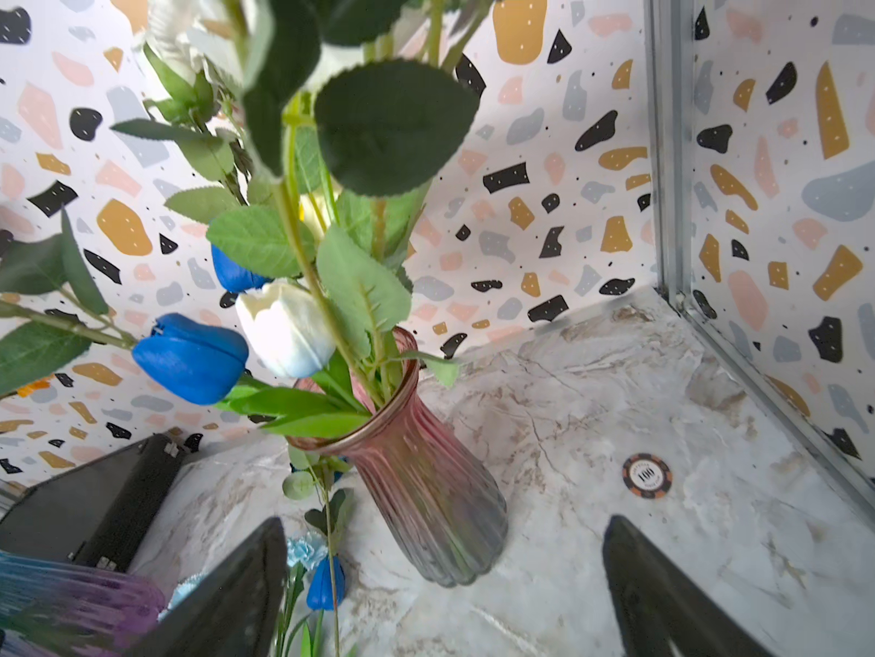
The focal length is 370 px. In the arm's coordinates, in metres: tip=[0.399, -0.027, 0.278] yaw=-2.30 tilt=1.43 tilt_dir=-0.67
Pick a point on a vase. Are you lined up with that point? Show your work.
Vase: at (433, 489)
Spot straight below the gripper: below the picture
Gap right in the picture ≈ -0.066 m
Gap up in the picture ≈ 0.105 m
Picture right, in the arm's axes = (cos(yaw), sin(yaw)) = (cos(-2.30), sin(-2.30)) = (-0.666, -0.746)
Picture up, in the arm's axes = (-sin(yaw), cos(yaw)) = (0.746, -0.666)
Move = gap right × picture right + gap up × picture up = -0.066 × (-0.666, -0.746) + 0.105 × (0.746, -0.666) = (0.122, -0.021) m
Target = tip + move = (0.399, -0.027) + (0.122, -0.021) = (0.521, -0.048) m
Distance to move = √(0.122² + (-0.021)²) = 0.124 m
Lined up (within 0.02 m)? 0.124 ≥ 0.02, so no
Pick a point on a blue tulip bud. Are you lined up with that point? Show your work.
Blue tulip bud: at (192, 357)
Spot straight below the gripper: below the picture
Gap right in the picture ≈ -0.107 m
Gap up in the picture ≈ 0.075 m
Picture right, in the arm's axes = (cos(yaw), sin(yaw)) = (cos(-2.30), sin(-2.30)) = (-0.666, -0.746)
Picture up, in the arm's axes = (-sin(yaw), cos(yaw)) = (0.746, -0.666)
Move = gap right × picture right + gap up × picture up = -0.107 × (-0.666, -0.746) + 0.075 × (0.746, -0.666) = (0.127, 0.030) m
Target = tip + move = (0.399, -0.027) + (0.127, 0.030) = (0.526, 0.003) m
Distance to move = √(0.127² + 0.030²) = 0.130 m
Lined up (within 0.02 m)? 0.130 ≥ 0.02, so no
